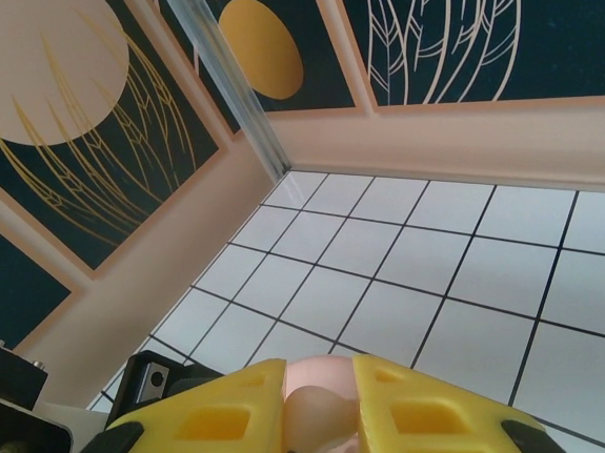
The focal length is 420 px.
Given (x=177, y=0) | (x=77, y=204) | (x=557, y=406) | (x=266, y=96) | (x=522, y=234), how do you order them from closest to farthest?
1. (x=557, y=406)
2. (x=522, y=234)
3. (x=77, y=204)
4. (x=177, y=0)
5. (x=266, y=96)

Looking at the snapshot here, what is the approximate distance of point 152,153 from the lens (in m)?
0.695

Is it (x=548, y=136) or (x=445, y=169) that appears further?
(x=445, y=169)

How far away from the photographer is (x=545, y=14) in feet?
1.404

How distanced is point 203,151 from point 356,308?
42.2cm

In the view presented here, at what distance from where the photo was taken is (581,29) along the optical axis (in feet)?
1.379

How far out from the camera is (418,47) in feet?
1.762

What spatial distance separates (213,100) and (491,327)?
600 mm

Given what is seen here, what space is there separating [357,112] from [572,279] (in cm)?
39.8

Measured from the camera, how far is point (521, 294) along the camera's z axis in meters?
0.448

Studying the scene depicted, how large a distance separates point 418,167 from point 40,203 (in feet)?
1.869

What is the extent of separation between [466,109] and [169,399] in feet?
1.906

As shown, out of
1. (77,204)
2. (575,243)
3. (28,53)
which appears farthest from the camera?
(77,204)

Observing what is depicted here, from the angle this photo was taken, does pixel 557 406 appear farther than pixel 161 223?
No

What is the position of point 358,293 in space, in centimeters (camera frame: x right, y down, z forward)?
(7.3, 8.8, 54.5)

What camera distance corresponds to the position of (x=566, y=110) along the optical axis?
0.486 meters

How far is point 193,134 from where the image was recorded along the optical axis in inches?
29.37

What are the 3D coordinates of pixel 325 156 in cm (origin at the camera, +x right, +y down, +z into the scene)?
(4.5, -13.7, 80.8)

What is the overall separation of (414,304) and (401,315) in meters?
0.021

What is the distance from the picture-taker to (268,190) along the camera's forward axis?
35.12 inches

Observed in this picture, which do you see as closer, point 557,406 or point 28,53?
point 557,406

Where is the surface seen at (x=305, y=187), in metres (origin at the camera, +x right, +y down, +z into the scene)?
(0.006, -0.072, 0.773)

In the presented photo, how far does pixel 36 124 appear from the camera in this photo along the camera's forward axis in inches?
22.35
